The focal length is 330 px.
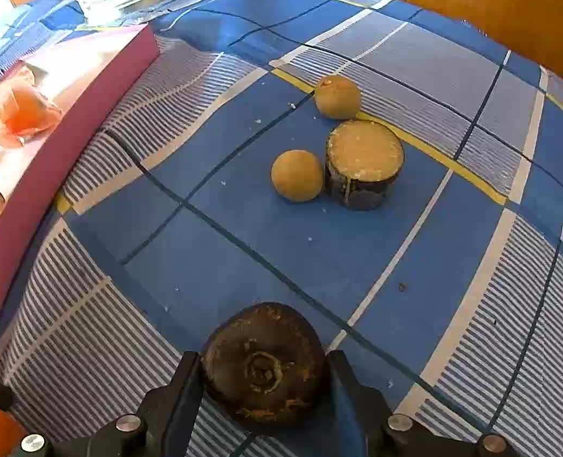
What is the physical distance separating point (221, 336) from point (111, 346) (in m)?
0.056

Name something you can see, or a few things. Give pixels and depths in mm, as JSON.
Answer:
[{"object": "dark brown flattish fruit", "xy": [264, 367], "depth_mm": 98}]

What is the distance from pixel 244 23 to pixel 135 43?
92 mm

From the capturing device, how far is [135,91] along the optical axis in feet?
0.658

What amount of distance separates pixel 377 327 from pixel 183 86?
0.188 metres

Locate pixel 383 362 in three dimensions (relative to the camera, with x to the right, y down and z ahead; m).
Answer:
(0.040, 0.051, 0.116)

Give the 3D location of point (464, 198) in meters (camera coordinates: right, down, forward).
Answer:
(0.094, -0.018, 0.152)

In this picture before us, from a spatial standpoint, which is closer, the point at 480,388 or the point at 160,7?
the point at 480,388

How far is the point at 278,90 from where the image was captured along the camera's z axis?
19.7cm

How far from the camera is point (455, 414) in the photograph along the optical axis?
10.2cm

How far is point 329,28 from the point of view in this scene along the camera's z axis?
24.0cm

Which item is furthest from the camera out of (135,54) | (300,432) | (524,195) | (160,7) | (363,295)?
(160,7)

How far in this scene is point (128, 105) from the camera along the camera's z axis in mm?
190

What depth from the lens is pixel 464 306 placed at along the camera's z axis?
0.410 ft

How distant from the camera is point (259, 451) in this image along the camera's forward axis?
10.1 centimetres

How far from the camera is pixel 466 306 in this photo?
12.5 centimetres

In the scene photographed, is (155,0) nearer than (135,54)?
No

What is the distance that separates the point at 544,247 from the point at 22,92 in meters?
0.338
